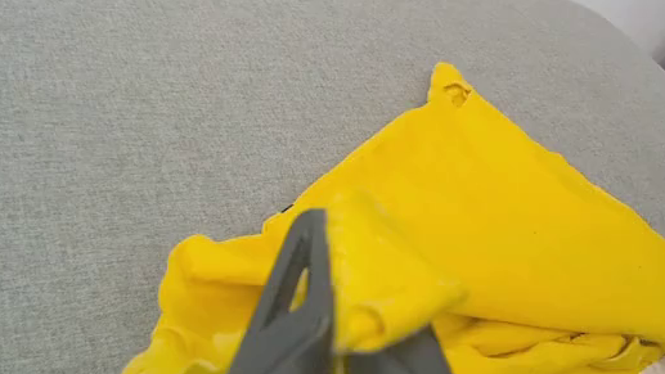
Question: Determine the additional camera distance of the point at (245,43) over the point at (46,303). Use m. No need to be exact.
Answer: approx. 0.15 m

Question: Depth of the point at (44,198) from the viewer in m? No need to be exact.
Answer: approx. 0.26 m

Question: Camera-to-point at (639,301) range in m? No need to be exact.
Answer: approx. 0.31 m

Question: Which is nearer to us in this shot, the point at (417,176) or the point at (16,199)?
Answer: the point at (16,199)

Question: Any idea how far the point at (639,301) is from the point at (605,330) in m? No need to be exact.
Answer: approx. 0.03 m

